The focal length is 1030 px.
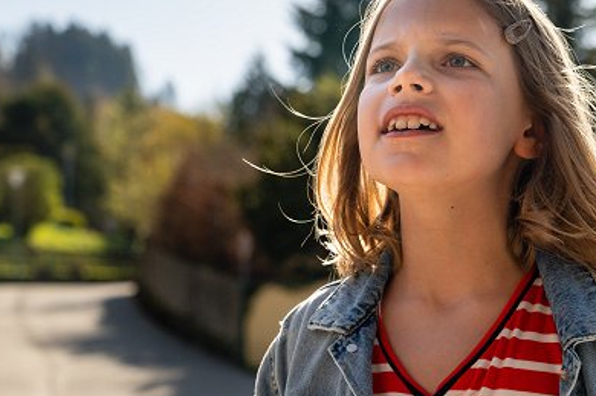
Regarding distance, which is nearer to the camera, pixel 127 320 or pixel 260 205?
pixel 260 205

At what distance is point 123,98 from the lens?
2688 inches

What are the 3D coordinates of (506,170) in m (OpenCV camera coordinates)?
(0.42, -0.05, 2.05)

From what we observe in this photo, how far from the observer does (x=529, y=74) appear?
1.98 m

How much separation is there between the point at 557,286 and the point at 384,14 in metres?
0.61

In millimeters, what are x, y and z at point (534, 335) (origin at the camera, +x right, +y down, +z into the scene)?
(421, 245, 1825)

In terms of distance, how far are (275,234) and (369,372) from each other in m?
15.4

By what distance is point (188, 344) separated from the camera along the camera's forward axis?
19652mm

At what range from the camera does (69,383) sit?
13794 millimetres

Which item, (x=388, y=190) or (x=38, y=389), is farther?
(x=38, y=389)

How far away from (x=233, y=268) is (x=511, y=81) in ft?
58.5

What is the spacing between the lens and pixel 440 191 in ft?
6.35

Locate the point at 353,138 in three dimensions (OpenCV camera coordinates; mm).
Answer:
(120, -128, 2220)

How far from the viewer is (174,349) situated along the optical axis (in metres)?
18.8

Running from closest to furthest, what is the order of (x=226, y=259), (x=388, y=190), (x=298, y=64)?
(x=388, y=190) → (x=226, y=259) → (x=298, y=64)

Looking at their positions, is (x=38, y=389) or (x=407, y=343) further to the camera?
(x=38, y=389)

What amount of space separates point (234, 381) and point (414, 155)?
517 inches

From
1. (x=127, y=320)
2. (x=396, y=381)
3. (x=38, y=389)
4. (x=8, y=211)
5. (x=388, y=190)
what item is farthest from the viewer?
(x=8, y=211)

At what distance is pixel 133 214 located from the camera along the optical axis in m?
43.3

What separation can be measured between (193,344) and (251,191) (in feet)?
12.5

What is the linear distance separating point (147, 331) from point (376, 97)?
20467 mm

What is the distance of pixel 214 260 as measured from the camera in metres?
20.9

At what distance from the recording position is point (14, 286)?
34.7m
